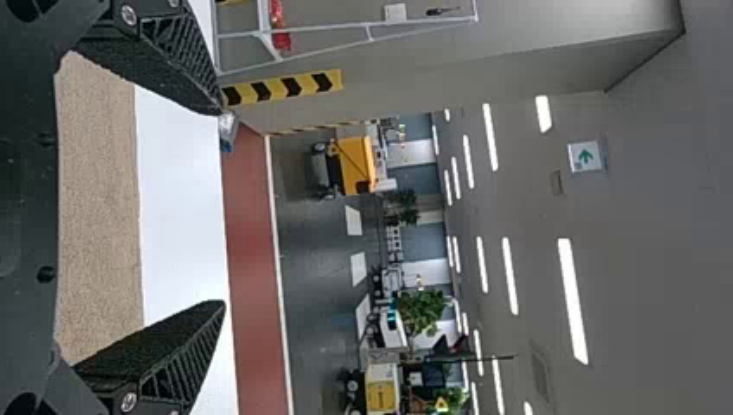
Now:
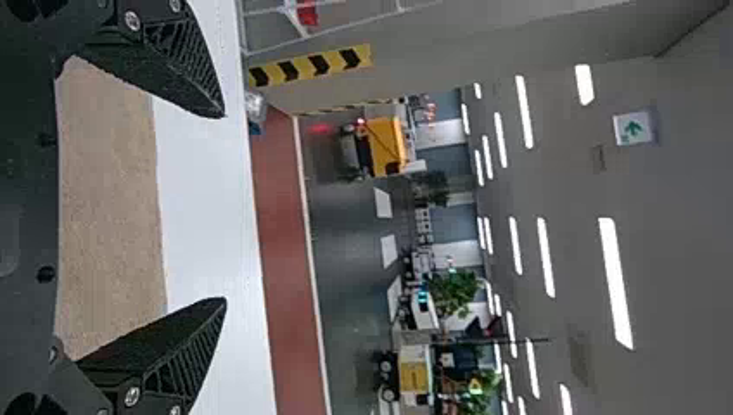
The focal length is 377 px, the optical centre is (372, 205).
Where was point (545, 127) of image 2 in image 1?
[508, 151]
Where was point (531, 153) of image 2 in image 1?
[496, 175]
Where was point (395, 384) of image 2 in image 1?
[361, 404]
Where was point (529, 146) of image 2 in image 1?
[495, 168]
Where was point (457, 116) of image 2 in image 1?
[427, 136]
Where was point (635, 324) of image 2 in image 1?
[591, 341]
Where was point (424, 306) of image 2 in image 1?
[392, 325]
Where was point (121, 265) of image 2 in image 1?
[104, 288]
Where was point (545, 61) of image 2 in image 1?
[506, 92]
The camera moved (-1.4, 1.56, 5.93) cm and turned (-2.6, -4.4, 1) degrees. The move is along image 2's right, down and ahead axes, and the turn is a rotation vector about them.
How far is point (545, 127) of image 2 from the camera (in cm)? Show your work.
Match in image 1: (508, 151)
Lens distortion: small
With the camera's turn undone = (508, 151) rotated by (2.6, 4.4, -1) degrees = (542, 129)
Disparity in x = 542 - 545 = -3 px, too small to triangulate
Depth ≈ 531.7 cm
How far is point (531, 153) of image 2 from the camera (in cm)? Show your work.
Match in image 1: (496, 175)
Lens distortion: small
With the camera's turn undone = (496, 175) rotated by (2.6, 4.4, -1) degrees = (529, 154)
Disparity in x = 529 - 531 = -2 px, too small to triangulate
Depth ≈ 624.5 cm
